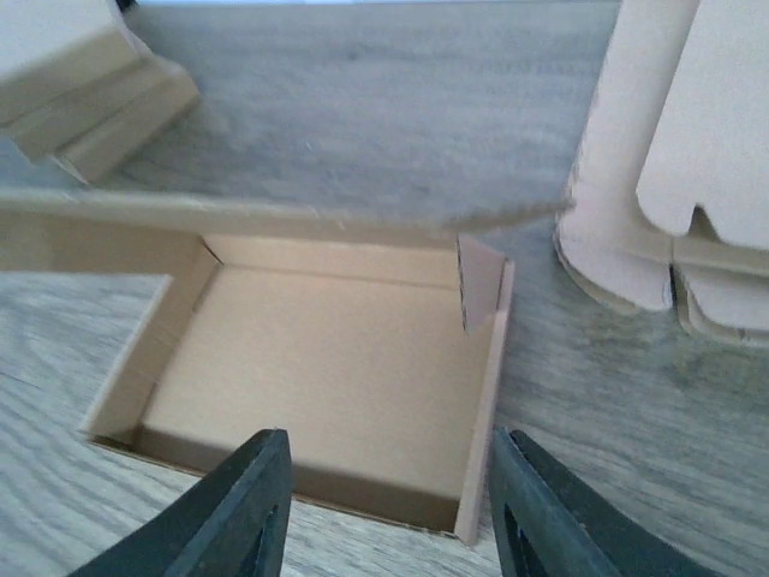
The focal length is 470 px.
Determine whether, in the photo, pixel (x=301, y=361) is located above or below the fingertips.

above

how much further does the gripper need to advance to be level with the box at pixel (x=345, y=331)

about 167 millimeters

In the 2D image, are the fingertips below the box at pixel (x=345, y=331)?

yes

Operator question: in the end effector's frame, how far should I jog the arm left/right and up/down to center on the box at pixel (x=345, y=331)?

left: 25 millimeters, down: 68 millimeters

